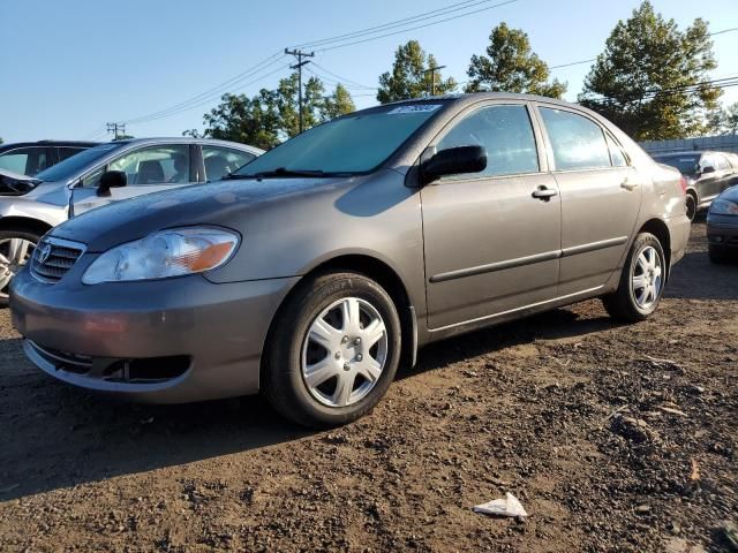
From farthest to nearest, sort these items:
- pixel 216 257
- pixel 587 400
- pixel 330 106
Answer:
pixel 330 106 → pixel 587 400 → pixel 216 257

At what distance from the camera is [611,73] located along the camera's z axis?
131 ft

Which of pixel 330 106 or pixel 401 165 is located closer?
pixel 401 165

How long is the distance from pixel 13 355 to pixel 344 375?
2560 mm

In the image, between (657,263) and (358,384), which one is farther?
(657,263)

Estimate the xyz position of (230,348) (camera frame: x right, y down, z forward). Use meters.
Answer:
(-0.57, 0.30, 2.60)

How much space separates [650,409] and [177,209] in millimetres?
2441

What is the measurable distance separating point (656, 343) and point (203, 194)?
122 inches

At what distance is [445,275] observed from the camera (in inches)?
130

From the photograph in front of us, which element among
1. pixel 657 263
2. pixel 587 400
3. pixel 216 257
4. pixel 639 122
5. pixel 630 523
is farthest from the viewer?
pixel 639 122

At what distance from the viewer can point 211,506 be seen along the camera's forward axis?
227cm

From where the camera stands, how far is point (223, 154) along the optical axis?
22.2ft

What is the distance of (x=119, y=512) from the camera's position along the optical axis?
2.24m

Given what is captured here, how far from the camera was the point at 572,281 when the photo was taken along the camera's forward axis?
4.13m

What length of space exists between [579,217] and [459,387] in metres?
1.46

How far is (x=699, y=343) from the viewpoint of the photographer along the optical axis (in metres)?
4.23

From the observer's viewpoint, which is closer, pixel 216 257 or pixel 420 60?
pixel 216 257

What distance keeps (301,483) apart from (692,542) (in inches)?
53.5

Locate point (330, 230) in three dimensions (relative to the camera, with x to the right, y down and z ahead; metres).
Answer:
(-0.17, -0.21, 2.85)

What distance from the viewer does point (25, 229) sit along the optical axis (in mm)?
5617

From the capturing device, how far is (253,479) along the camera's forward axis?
245 centimetres

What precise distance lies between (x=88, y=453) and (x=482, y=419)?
1.77 metres

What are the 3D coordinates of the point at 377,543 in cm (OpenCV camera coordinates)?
(3, 86, 203)
